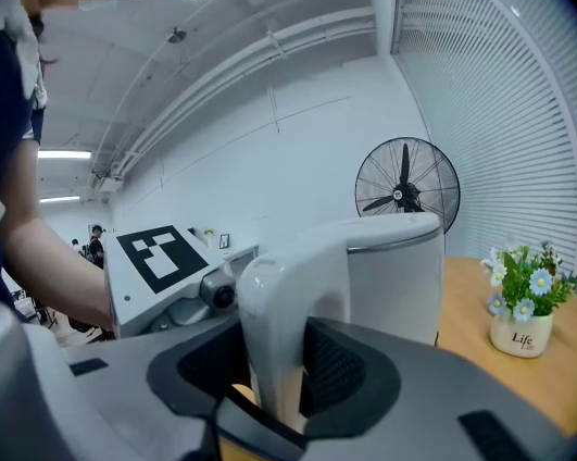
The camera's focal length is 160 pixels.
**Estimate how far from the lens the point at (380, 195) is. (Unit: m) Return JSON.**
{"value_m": 1.14}

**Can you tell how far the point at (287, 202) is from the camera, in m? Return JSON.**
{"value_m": 1.76}

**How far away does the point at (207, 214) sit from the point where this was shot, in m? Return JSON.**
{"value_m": 2.12}

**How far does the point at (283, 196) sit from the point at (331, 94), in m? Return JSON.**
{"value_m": 1.23}

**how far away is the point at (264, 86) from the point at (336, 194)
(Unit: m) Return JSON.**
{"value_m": 1.57}

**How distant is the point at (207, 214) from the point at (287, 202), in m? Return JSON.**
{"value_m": 1.19}

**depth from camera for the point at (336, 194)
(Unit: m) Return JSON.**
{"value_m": 1.59}

